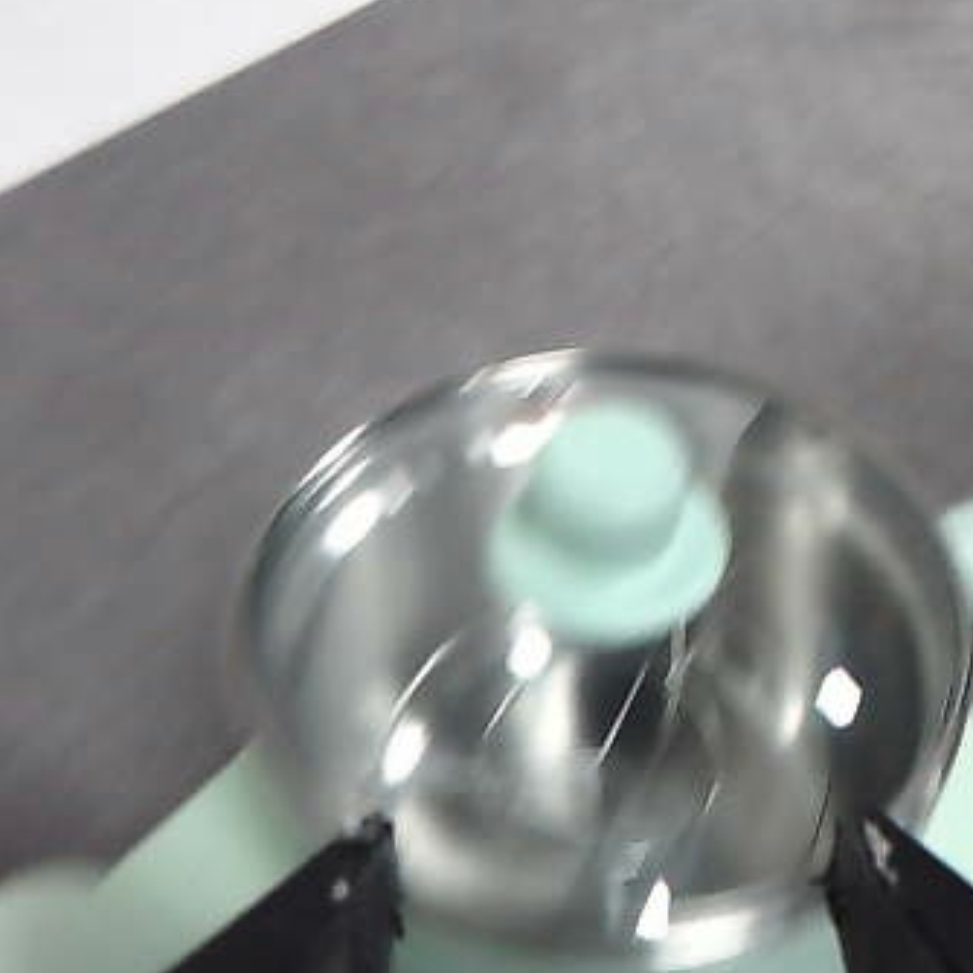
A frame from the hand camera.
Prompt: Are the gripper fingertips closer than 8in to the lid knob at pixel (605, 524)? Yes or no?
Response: Yes

